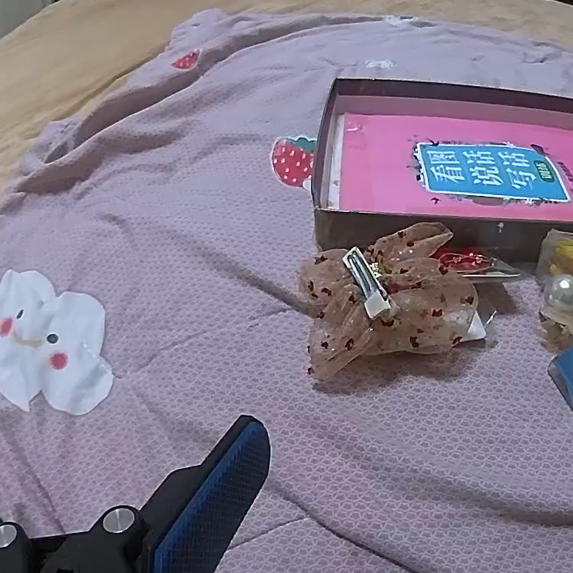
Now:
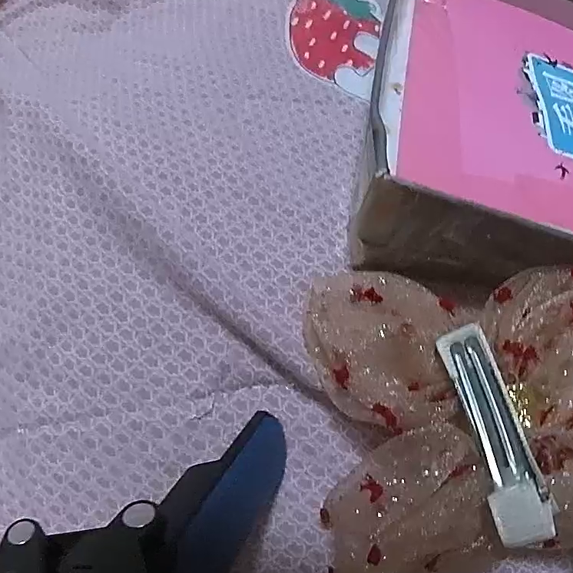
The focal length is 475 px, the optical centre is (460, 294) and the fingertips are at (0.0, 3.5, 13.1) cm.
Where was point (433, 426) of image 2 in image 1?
[344, 287]
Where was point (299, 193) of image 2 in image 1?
[291, 237]
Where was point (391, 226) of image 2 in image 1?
[328, 231]
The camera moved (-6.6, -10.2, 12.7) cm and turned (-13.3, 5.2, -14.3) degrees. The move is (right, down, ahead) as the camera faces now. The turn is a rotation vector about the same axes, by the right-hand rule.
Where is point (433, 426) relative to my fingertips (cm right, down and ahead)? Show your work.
Match in image 1: (344, 287)
Lens distortion: small
Without the rotation = (344, 287) rotated by (13.3, -5.2, 14.3) degrees = (312, 137)
Parallax in y = 137 - 426 = -289 px
Pixels from centre = 137 - 294 = -157 px
Depth = (focal length × move down - pixels from centre × move ahead) / parallax = (475 × (-10.2) - (-157) × 12.7) / (-289) = (-4845 - (-1993.9)) / (-289) = -2851.1 / (-289) = 9.9 cm
Right of the camera = (x - centre x) × depth / focal length = (433 - 460) × 9.9 / 475 = -0.6 cm
Down from the camera = (y - centre y) × depth / focal length = (426 - 294) × 9.9 / 475 = 2.8 cm
From the fingertips = (right, down, depth) - fingertips = (-0.6, 2.8, 9.9) - (0.0, 3.5, 13.1) = (-0.6, -0.7, -3.2) cm
Is that point where the fingertips would close? maybe
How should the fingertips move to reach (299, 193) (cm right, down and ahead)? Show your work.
Match in image 1: (291, 237)
Lens distortion: small
Without the rotation = (291, 237) rotated by (13.3, -5.2, 14.3) degrees = (263, 65)
Parallax in y = 65 - 193 = -128 px
Pixels from centre = 65 - 294 = -229 px
Depth = (focal length × move down - pixels from centre × move ahead) / parallax = (475 × (-10.2) - (-229) × 12.7) / (-128) = (-4845 - (-2908.3)) / (-128) = -1936.7 / (-128) = 15.1 cm
Right of the camera ≈ -5.4 cm
Down from the camera ≈ -3.4 cm
From the fingertips = (right, down, depth) - fingertips = (-5.4, -3.4, 15.1) - (0.0, 3.5, 13.1) = (-5.4, -6.9, 2.0) cm
Is that point where the fingertips would close? no
